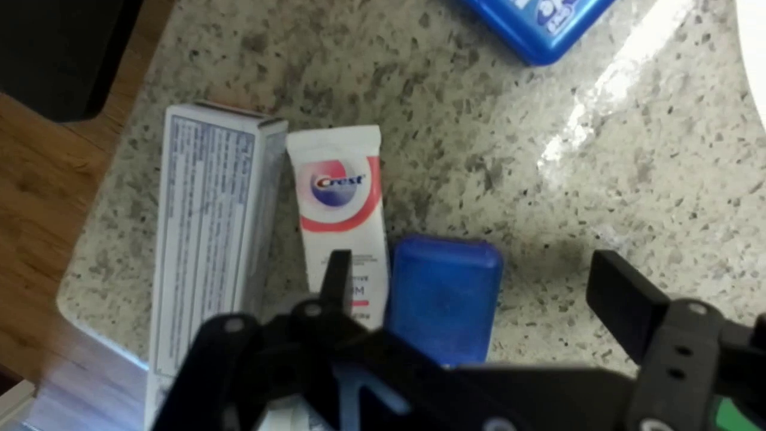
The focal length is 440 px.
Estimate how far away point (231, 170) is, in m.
0.146
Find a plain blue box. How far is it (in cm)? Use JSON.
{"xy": [446, 299], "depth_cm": 16.8}
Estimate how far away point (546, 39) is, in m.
0.137
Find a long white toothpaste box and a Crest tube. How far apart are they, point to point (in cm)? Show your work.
Long white toothpaste box: pixel (206, 240), depth ≈ 15.6 cm
Crest tube: pixel (337, 206), depth ≈ 17.2 cm
Gap across the image ≈ 4.6 cm
Depth gap = 17.2 - 15.6 = 1.6 cm
Distance = sqrt(gap across the image^2 + depth gap^2) = sqrt(4.6^2 + 1.6^2) = 4.9 cm
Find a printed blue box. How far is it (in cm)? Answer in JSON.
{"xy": [541, 27], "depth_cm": 13.6}
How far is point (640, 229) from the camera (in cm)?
16.7
